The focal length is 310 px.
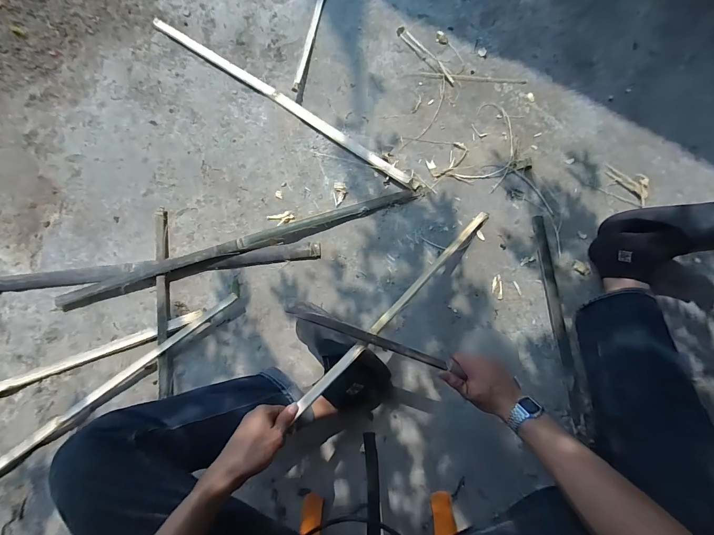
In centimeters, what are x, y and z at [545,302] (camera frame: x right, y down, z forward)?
(44.8, 8.4, 73.5)

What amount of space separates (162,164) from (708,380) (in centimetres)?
145.2

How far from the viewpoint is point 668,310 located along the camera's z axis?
2.365ft

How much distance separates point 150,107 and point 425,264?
91.6cm

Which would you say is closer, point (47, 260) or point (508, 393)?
point (508, 393)

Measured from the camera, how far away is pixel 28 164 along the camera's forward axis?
34.51 inches

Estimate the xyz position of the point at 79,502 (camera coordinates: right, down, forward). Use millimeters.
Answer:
(-378, 320, 423)

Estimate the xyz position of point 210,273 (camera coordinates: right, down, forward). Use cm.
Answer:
(-38.0, 1.4, 80.1)

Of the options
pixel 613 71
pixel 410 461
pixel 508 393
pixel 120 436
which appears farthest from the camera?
pixel 613 71

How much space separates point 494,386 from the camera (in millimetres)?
537

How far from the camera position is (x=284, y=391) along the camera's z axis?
24.37 inches

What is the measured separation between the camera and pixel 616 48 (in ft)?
3.05

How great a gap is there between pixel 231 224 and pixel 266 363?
377 millimetres

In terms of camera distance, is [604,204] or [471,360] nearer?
[471,360]

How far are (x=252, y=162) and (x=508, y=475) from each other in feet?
3.22

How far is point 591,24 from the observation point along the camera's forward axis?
0.95 metres

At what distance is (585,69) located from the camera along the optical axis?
2.950 feet

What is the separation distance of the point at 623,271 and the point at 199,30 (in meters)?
1.36

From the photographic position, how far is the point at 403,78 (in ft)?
2.99

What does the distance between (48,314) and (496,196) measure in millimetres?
1177

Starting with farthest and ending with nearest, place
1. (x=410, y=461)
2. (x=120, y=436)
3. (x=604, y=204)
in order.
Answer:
(x=604, y=204) > (x=410, y=461) > (x=120, y=436)

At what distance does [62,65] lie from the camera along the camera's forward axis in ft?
3.16

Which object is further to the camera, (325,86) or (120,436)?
(325,86)
